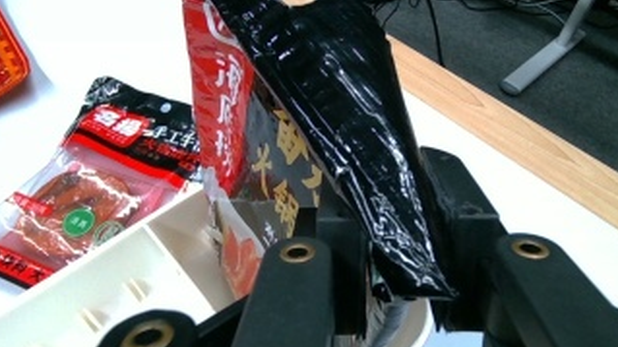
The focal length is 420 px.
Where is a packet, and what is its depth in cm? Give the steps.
Position in the image: (124, 161)
Edges: (8, 280), (173, 100)
Span in pixels = √((173 − 8)² + (280 − 100)²) = 244 px
Physical span ≈ 15.2 cm
Depth = focal length × physical span / span in pixels = 420 × 15.2 / 244 = 26.2 cm
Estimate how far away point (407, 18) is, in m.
1.645
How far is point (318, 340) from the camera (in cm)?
5.2
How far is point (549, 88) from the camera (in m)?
1.463
